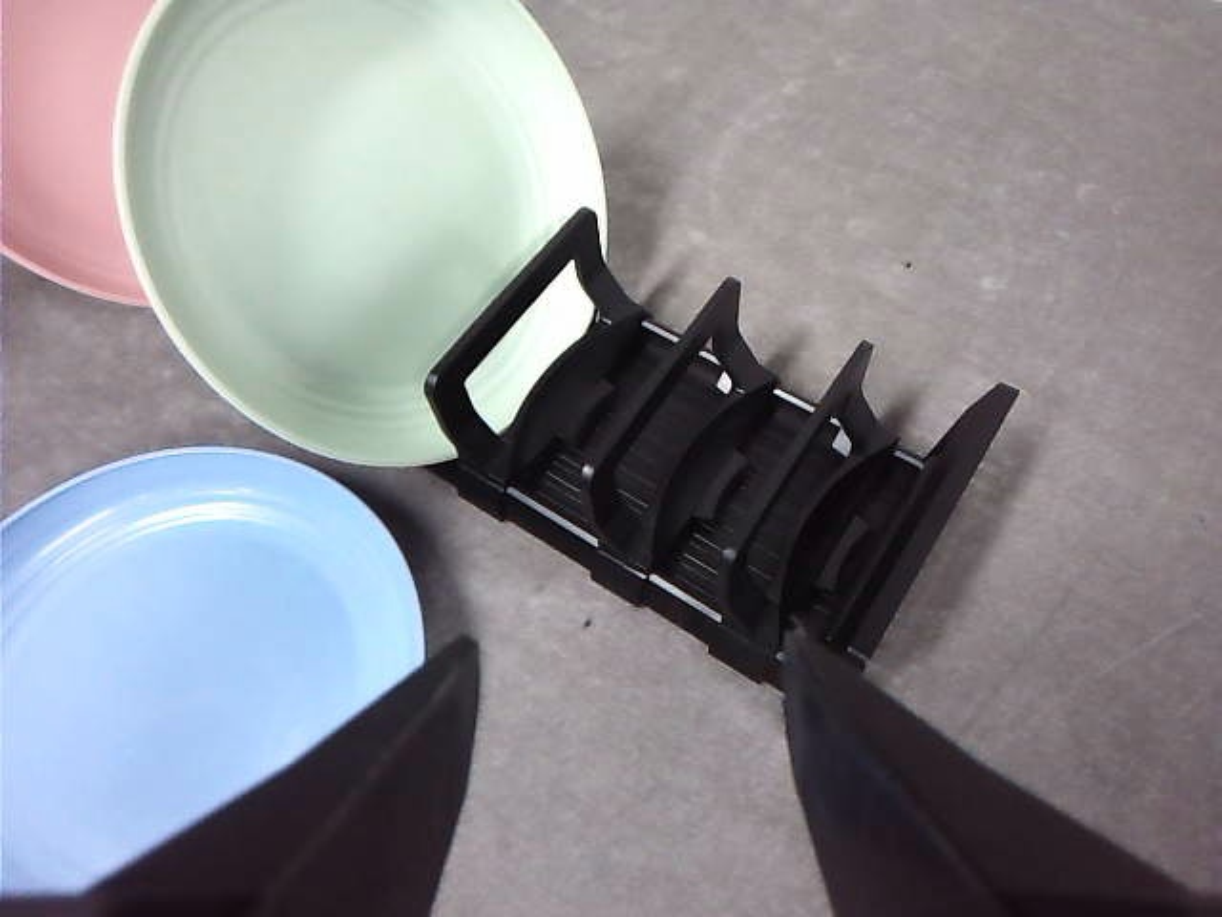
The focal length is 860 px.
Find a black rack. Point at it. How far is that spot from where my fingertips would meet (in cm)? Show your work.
Where the fingertips would meet: at (633, 662), depth ≈ 12.3 cm
Black rack: at (766, 491), depth ≈ 28.5 cm
Ahead = object depth - fingertip depth = 28.5 - 12.3 = 16.2 cm
Right of the fingertips ≈ 4.6 cm
Down from the fingertips ≈ -1.8 cm
Distance = √(ahead² + right² + down²) = √(16.2² + 4.6² + (-1.8)²) = 16.9 cm
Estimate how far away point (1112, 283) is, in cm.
42.3
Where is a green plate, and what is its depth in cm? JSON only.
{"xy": [340, 172], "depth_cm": 33.3}
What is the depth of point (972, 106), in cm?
48.6
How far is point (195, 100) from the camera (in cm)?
28.8
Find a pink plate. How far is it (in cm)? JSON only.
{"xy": [65, 46], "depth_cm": 37.2}
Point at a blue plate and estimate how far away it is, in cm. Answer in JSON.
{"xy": [210, 602], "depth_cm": 34.5}
